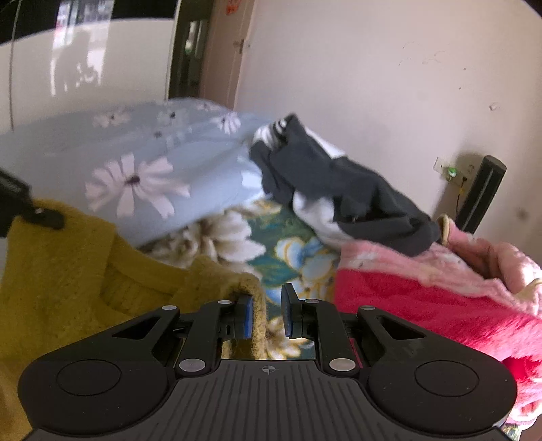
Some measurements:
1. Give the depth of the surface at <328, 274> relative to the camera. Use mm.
The surface at <328, 274> sits about 373 mm away.
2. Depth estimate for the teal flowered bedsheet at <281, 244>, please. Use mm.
Depth: 418 mm.
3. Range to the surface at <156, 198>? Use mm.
Somewhere near 363 mm.
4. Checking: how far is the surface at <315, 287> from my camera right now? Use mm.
It's 350 mm away.
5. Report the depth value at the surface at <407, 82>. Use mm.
Somewhere near 1173 mm.
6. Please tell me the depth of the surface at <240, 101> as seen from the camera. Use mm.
About 2338 mm.
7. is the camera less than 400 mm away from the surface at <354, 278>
yep
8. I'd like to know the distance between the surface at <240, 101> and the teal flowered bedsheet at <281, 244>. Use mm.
roughly 2371 mm
